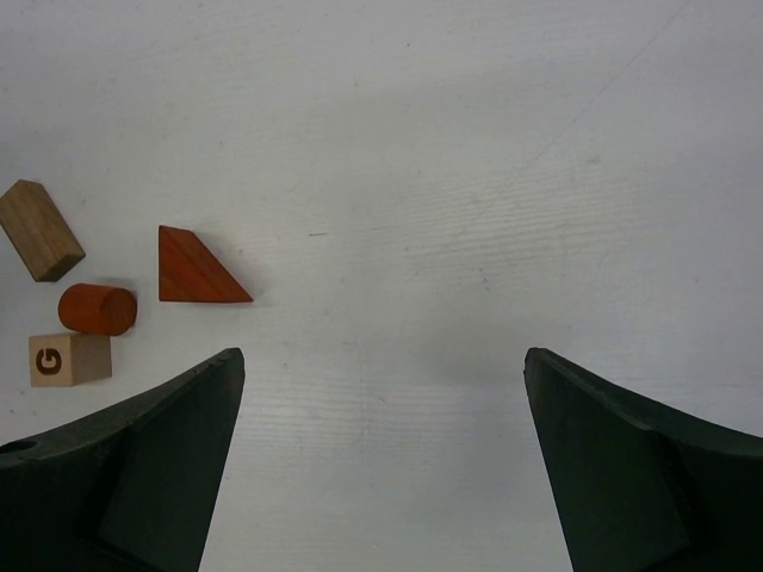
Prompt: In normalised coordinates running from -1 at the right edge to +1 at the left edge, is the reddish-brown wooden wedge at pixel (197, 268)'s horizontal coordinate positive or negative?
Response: Positive.

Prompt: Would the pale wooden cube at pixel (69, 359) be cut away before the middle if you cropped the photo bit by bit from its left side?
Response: Yes.

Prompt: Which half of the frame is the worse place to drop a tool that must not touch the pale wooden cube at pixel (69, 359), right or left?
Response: Left.

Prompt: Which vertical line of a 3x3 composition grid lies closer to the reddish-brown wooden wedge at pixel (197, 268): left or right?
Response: Left.

